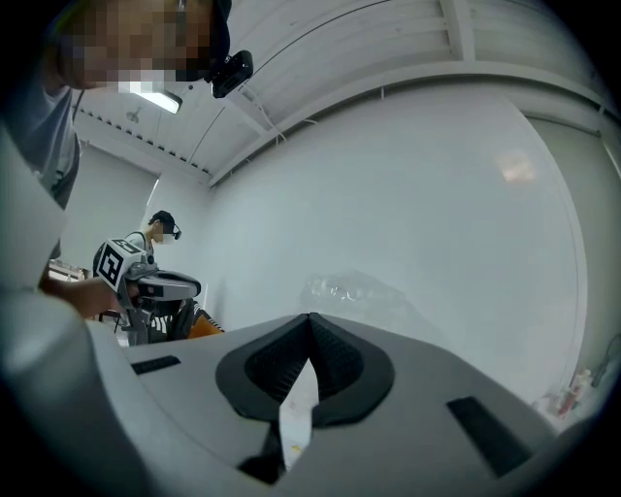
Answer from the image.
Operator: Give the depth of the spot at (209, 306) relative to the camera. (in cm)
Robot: About 141.7 centimeters from the camera.
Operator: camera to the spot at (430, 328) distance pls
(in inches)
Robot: The spot at (430, 328) sits about 16.5 inches away.
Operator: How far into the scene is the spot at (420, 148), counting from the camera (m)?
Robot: Close to 0.596 meters.
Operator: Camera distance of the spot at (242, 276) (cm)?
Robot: Somewhere near 116.3 centimeters.
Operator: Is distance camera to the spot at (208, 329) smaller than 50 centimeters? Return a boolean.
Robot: False
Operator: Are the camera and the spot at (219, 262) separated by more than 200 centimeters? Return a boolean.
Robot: False
